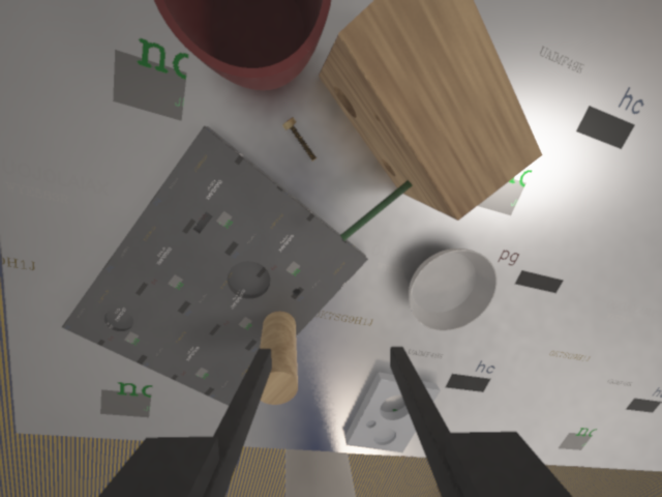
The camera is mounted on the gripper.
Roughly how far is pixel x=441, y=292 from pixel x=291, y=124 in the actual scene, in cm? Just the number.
18.8
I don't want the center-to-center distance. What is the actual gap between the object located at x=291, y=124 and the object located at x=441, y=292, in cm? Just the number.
11.8
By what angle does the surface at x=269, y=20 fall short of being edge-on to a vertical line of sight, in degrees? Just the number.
90
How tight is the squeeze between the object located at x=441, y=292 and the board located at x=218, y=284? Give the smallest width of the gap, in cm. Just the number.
4.1
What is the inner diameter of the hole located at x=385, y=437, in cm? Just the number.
2.5
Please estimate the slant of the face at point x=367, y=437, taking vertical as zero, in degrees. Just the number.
90
